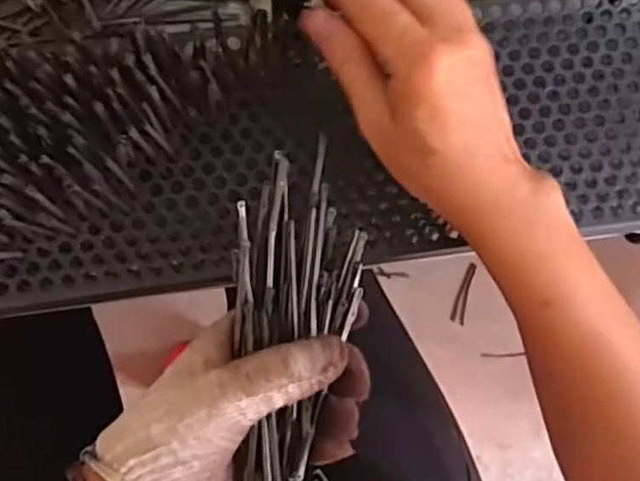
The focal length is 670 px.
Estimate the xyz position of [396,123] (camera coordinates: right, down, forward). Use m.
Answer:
(0.034, -0.053, 0.308)

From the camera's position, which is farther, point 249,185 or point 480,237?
point 249,185

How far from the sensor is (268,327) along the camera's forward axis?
1.061 ft

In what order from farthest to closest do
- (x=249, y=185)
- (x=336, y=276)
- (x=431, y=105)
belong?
(x=249, y=185) > (x=336, y=276) > (x=431, y=105)

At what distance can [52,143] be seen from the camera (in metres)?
0.33

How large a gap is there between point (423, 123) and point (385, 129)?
2.1cm

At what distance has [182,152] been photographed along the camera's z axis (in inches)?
14.59

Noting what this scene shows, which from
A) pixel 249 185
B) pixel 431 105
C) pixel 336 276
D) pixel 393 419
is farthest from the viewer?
pixel 393 419

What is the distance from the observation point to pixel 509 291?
1.076ft

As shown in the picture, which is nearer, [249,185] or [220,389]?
[220,389]

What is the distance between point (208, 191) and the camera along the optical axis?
369mm

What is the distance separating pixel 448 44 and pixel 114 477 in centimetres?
24.1

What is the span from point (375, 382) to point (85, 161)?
288 mm

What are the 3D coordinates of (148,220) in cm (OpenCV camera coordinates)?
(-9.4, -1.1, 36.9)

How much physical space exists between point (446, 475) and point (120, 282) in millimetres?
278

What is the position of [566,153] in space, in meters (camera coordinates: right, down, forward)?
(0.140, -0.049, 0.385)

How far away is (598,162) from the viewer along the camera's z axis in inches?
15.16

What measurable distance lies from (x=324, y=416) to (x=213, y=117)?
0.17m

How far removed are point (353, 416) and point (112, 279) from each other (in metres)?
0.15

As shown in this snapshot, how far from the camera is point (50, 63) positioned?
33.9 centimetres

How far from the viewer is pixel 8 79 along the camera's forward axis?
33.6cm

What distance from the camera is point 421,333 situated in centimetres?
112.8

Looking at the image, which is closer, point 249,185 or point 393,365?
point 249,185
